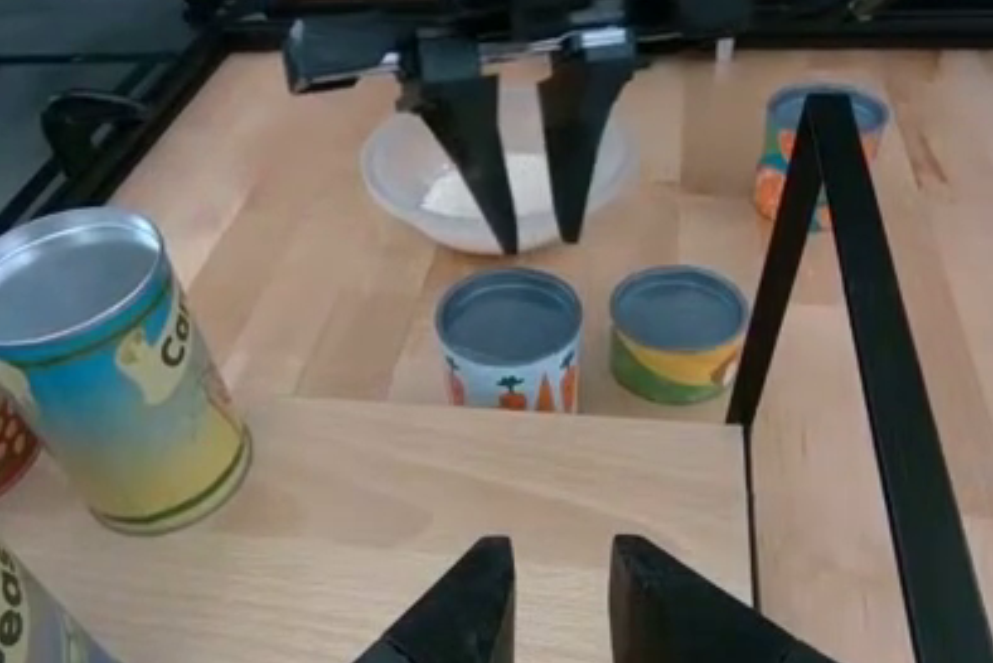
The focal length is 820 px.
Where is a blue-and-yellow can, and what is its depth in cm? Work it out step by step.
Location: (66, 306)
Edge pixels: (28, 226), (178, 525)
Span in the image = sqrt((178 - 28)^2 + (525 - 226)^2) = 335 px
Real span: about 11.3 cm
Depth = focal length * real span / span in the image = 820 * 11.3 / 335 = 27.7 cm
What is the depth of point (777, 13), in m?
0.622
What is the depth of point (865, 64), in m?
0.596
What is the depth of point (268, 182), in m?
0.553
